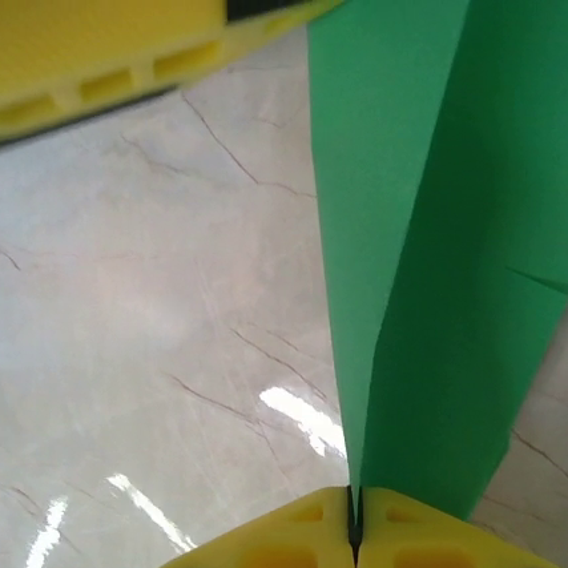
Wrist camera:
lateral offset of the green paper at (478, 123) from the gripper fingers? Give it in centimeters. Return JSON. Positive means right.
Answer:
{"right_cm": 2}
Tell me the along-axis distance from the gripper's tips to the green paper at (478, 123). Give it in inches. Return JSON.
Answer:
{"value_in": 1}
